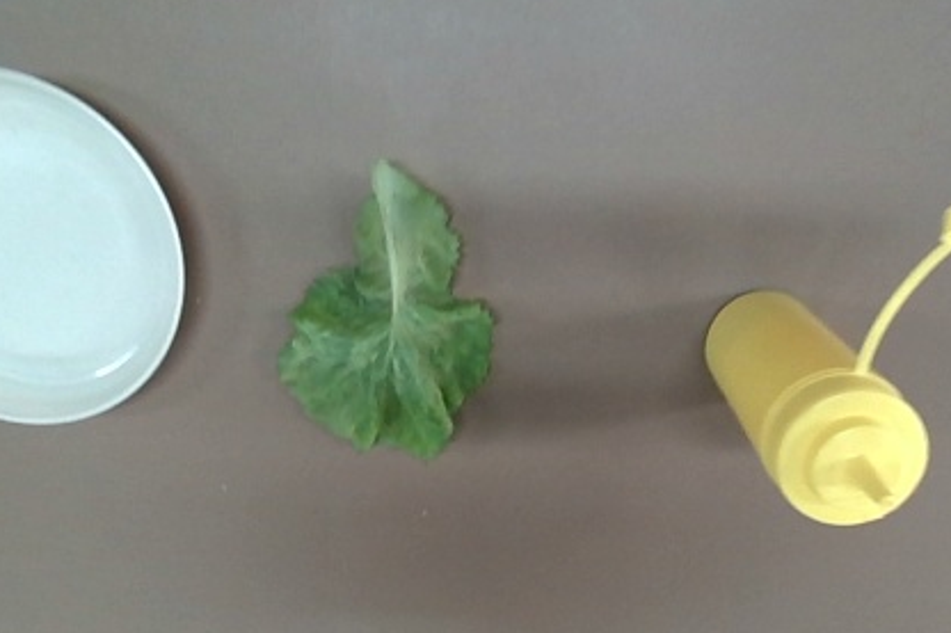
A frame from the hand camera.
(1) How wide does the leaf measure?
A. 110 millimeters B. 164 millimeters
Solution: A.
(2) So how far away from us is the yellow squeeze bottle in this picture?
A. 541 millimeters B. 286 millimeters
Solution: B.
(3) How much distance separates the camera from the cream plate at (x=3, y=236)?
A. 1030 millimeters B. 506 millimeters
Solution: B.
